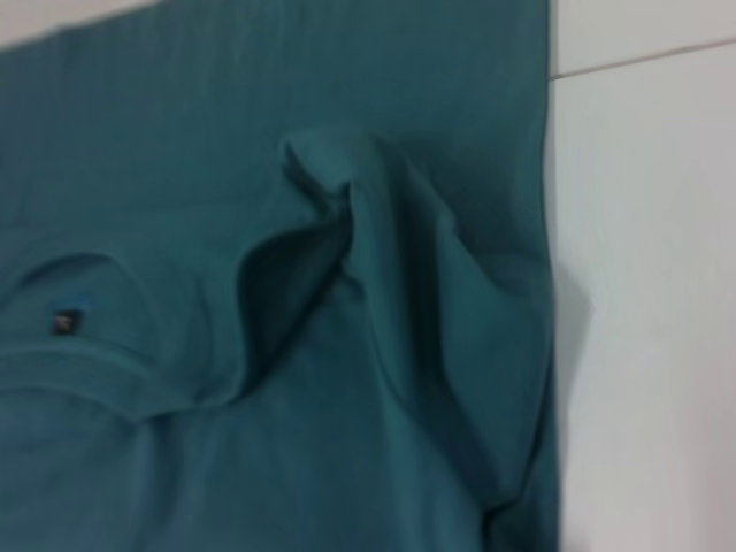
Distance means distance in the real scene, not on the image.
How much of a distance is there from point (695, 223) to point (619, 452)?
10.2 centimetres

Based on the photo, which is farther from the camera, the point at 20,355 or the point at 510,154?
the point at 20,355

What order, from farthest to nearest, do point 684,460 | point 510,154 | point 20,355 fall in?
point 20,355 → point 510,154 → point 684,460

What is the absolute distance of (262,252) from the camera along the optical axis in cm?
32.0

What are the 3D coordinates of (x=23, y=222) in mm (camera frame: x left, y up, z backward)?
(228, 37, -457)

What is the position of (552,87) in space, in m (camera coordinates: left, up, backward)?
(-0.089, 0.096, -0.350)

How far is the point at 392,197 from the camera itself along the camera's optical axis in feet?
1.011

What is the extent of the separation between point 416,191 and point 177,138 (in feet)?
0.621

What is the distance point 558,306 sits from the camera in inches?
11.96

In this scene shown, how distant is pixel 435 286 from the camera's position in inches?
11.96

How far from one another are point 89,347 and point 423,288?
0.203m

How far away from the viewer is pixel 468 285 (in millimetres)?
295

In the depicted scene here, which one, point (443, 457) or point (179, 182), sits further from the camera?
point (179, 182)

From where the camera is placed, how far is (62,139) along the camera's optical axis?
478mm

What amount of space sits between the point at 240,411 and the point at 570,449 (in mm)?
154

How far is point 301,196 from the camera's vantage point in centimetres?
32.7

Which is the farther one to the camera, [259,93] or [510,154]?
[259,93]

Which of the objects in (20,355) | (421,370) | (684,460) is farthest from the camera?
(20,355)

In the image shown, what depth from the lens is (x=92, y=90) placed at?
1.601 feet

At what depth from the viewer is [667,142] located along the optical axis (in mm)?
316

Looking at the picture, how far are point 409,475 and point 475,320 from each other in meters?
0.071

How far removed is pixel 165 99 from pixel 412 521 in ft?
1.030

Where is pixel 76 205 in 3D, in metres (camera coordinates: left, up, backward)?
(0.189, 0.047, -0.445)
